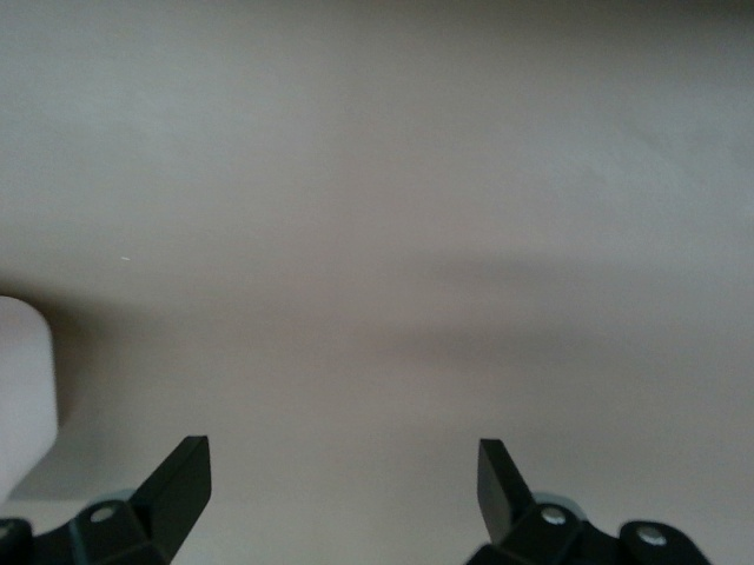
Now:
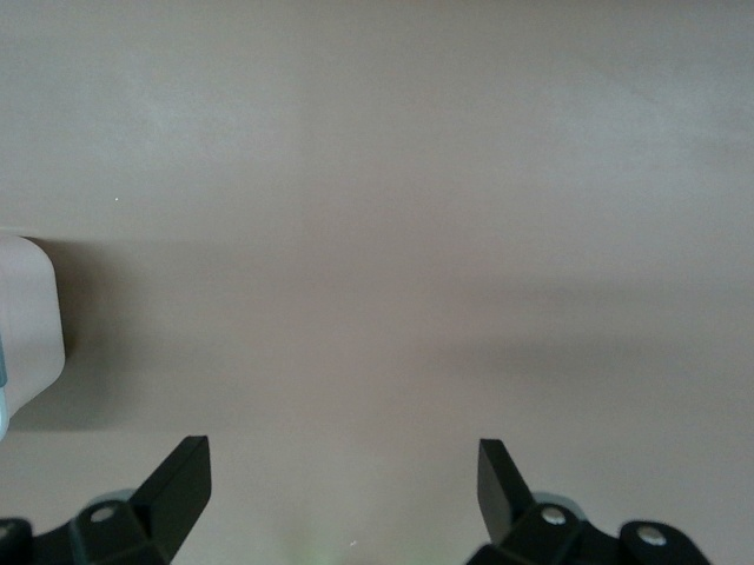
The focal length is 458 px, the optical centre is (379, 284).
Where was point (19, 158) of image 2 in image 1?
[14, 207]
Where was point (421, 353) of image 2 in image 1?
[447, 427]
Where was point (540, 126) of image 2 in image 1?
[588, 200]
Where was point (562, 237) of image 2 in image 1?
[601, 313]
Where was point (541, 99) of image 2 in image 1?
[591, 172]
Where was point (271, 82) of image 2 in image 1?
[304, 139]
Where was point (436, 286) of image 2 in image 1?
[468, 360]
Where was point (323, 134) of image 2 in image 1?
[358, 197]
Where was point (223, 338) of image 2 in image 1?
[236, 407]
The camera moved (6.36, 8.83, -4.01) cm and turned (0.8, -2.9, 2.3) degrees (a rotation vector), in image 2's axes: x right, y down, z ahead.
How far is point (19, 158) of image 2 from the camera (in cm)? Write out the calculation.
Same point in image 1: (14, 207)
Lens distortion: small
Corrected for the turn = (14, 207) rotated by (-0.8, 2.9, -2.3) degrees = (49, 230)
Disparity in y = 230 - 158 = 72 px
Pixels from centre = 230 - 284 = -54 px
Depth = (focal length * move down - pixels from centre * move ahead) / disparity = (458 * 8.83 - (-54) * (-4.01)) / 72 = (4044.14 - 216.54) / 72 = 3827.6 / 72 = 53.2 cm
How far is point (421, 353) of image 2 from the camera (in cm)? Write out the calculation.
Same point in image 1: (447, 427)
Lens distortion: small
Corrected for the turn = (447, 427) rotated by (-0.8, 2.9, -2.3) degrees = (477, 432)
Disparity in y = 432 - 353 = 79 px
Pixels from centre = 432 - 284 = 148 px
Depth = (focal length * move down - pixels from centre * move ahead) / disparity = (458 * 8.83 - 148 * (-4.01)) / 79 = (4044.14 - (-593.48)) / 79 = 4637.62 / 79 = 58.7 cm
